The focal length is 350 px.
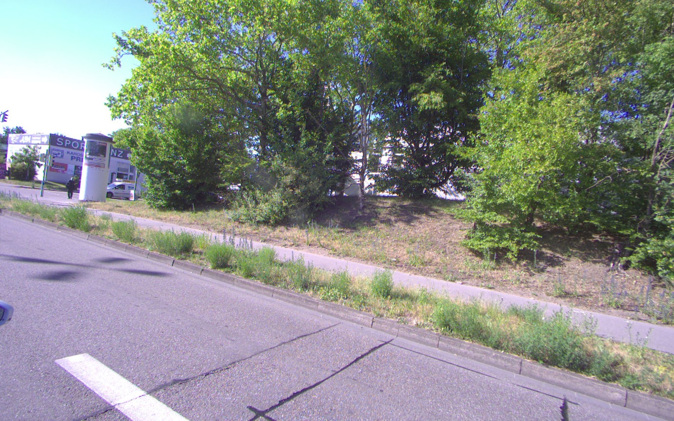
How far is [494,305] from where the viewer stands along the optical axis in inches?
233

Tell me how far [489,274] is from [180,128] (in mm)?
14673

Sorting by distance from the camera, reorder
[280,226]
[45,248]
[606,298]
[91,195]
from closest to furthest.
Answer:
[606,298]
[45,248]
[280,226]
[91,195]

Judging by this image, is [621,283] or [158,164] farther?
[158,164]

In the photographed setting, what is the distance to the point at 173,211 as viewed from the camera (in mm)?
17135

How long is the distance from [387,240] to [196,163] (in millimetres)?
9727

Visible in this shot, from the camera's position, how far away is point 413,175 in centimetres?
1653

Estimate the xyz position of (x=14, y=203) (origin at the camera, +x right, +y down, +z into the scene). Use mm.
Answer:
(-14285, -709, 15255)

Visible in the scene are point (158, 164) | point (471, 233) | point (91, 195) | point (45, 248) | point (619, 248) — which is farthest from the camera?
point (91, 195)

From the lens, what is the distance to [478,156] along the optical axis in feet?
37.5

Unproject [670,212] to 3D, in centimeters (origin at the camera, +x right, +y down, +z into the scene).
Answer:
(787, -18, 821)

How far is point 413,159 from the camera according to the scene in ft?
51.6

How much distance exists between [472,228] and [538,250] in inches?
88.8

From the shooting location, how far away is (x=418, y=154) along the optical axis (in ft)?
52.2

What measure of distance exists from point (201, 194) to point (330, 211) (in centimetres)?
803

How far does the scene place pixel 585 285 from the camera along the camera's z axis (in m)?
8.05

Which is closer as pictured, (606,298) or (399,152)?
(606,298)

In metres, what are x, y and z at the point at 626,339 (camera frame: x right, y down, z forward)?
(4.59, 1.83, 5.52)

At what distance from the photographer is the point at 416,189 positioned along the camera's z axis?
16.3 meters

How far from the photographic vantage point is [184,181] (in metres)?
16.7

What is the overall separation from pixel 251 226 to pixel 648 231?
12.5 metres

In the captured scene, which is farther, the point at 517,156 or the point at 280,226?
the point at 280,226

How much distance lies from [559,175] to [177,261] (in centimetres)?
998
